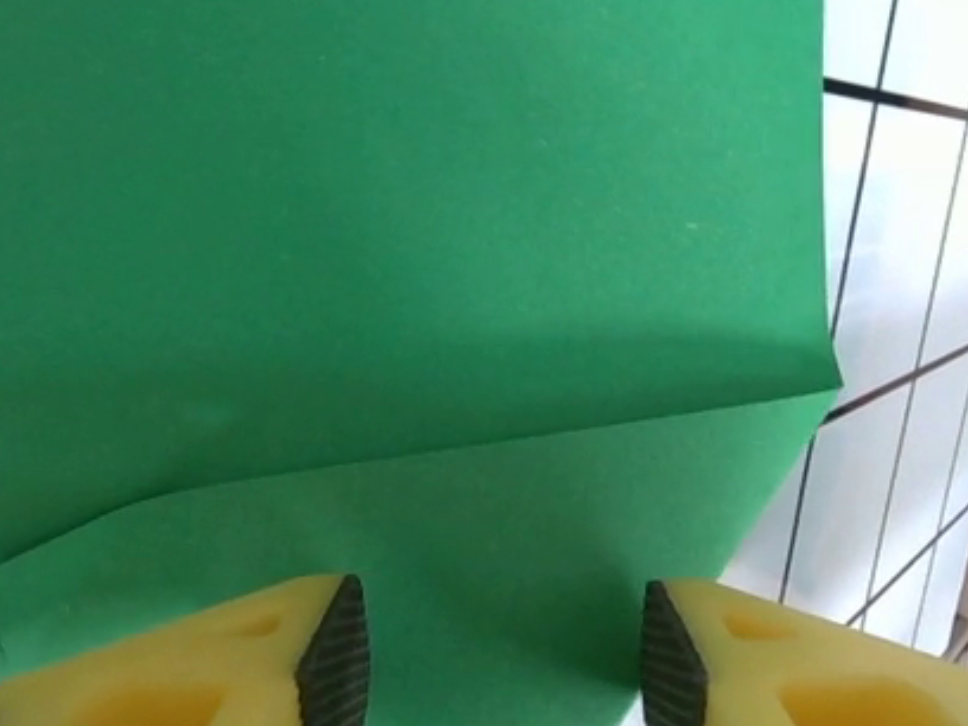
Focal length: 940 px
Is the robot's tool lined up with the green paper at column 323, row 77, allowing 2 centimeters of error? no
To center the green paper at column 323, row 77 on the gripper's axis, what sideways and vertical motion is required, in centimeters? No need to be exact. 2 to the left; 5 up
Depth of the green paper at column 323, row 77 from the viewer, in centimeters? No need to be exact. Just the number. 11
